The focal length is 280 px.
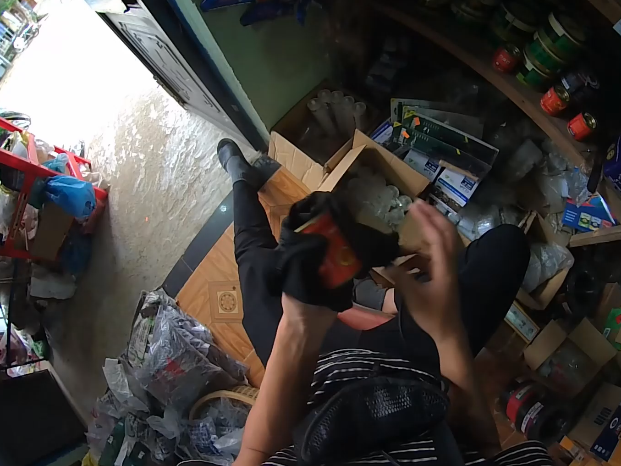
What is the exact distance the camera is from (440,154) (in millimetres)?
676

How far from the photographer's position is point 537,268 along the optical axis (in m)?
0.75

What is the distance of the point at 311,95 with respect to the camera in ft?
3.01

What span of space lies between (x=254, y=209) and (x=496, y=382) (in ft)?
3.92

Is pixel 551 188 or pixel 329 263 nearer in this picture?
pixel 329 263

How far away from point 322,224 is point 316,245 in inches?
0.86

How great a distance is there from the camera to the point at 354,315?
1.884 ft

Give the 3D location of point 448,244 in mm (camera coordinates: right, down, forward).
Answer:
(147, 11, 278)

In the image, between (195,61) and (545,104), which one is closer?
(545,104)

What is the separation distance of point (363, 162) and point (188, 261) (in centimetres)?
80.6

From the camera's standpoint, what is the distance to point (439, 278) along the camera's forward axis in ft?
0.91

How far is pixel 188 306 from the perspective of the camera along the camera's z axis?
3.577ft

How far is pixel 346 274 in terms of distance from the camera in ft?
0.88

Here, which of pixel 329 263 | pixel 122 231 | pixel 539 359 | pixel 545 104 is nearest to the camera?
pixel 329 263

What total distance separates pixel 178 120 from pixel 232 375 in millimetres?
1247

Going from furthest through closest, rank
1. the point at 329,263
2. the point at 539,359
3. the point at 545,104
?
the point at 539,359
the point at 545,104
the point at 329,263

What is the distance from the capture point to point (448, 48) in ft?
1.69

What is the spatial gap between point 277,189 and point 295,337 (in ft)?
2.98

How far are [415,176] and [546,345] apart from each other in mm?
772

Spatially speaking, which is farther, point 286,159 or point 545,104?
point 286,159

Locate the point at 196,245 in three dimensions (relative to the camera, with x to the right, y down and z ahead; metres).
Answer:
(-0.484, 0.048, 1.121)

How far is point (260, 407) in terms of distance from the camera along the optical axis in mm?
314

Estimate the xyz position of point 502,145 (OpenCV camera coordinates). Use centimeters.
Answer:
(60.8, -30.1, 73.0)
